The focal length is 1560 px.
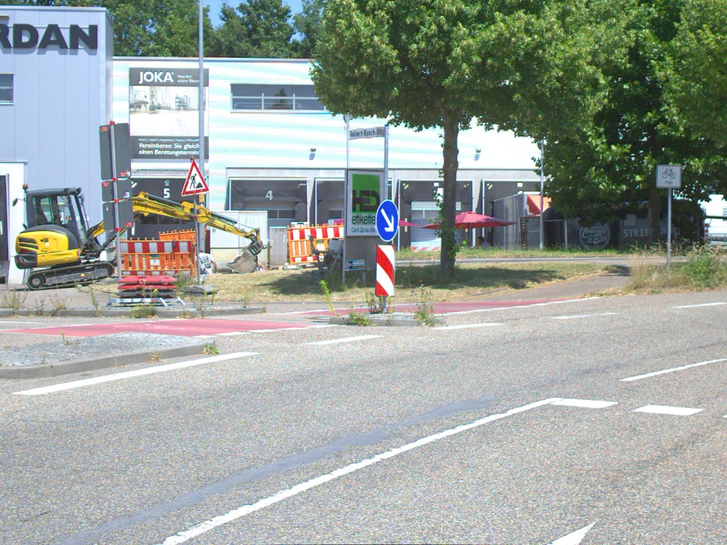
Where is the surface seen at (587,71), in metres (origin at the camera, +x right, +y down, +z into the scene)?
(4.42, -3.93, 30.70)

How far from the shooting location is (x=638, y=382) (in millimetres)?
15340

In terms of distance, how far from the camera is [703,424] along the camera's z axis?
12419 mm

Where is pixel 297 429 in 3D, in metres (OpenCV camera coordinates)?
(-0.49, 1.17, 11.64)

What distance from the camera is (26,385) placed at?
46.8 feet

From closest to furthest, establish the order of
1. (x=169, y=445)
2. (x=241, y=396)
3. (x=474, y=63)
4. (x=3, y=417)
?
1. (x=169, y=445)
2. (x=3, y=417)
3. (x=241, y=396)
4. (x=474, y=63)

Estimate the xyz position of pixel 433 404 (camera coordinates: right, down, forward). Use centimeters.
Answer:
(60, 113, 1335)

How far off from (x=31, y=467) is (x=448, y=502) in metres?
2.84

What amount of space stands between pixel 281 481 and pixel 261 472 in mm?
330

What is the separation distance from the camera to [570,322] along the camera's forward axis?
22.6m

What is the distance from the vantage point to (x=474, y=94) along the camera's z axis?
31305mm

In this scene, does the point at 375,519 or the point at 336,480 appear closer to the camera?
the point at 375,519

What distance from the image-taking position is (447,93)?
32.5 meters

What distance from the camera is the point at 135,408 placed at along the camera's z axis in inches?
499

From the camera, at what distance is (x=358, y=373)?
50.8ft

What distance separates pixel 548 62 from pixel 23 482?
22.8 m

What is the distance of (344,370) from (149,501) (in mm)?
7180

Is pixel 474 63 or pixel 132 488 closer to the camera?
pixel 132 488

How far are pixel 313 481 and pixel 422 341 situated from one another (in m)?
9.72

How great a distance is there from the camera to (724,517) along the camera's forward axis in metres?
8.49

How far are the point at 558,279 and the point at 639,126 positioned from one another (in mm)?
10886

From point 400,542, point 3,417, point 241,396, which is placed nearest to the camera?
point 400,542

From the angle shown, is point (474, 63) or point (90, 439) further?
point (474, 63)
